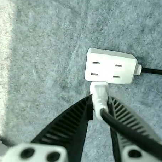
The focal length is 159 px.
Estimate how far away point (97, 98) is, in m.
0.126
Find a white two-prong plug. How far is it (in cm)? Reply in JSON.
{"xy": [99, 93], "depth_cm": 13.1}
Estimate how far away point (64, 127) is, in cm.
9.4
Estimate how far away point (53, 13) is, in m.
0.153
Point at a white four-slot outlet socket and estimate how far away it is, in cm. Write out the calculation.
Position in the image: (111, 66)
Endpoints: (85, 64), (141, 70)
Apparent size = √((141 - 85)² + (70 - 64)²) = 56 px
True size ≈ 5.8 cm
Distance from the camera = focal length × true size / apparent size = 159 × 5.8 / 56 = 16.5 cm
